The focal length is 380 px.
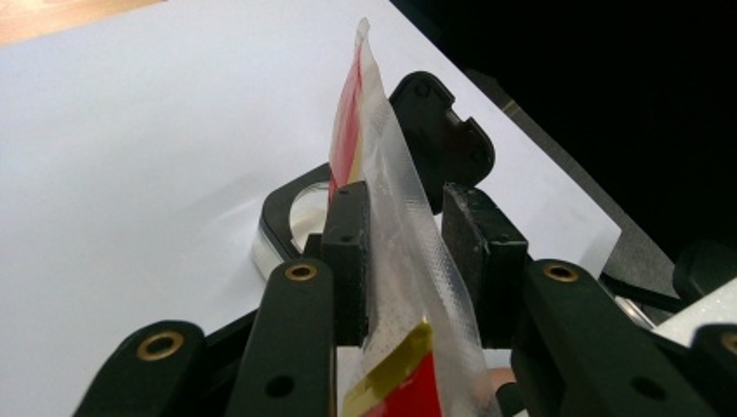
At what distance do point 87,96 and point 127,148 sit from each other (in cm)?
5.6

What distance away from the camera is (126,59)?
320 mm

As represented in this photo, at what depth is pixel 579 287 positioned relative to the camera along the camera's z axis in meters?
0.070

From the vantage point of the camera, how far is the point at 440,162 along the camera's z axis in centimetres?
22.0

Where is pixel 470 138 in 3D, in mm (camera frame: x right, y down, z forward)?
(56, -38, 203)

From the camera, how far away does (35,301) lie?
0.232 metres

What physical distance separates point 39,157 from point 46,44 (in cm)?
10.5

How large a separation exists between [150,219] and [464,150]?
0.744ft

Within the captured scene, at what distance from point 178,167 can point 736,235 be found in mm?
1036

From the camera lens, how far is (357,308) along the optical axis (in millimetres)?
80

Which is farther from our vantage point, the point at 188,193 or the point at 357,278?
the point at 188,193

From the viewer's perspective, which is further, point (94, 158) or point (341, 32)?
point (341, 32)

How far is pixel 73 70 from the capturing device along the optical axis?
0.300 meters

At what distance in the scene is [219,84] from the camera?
341 mm

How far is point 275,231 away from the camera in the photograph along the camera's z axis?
220 mm

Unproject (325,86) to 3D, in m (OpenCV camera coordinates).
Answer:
(-0.041, -0.124, 0.382)

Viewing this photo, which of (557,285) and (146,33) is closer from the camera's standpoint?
(557,285)
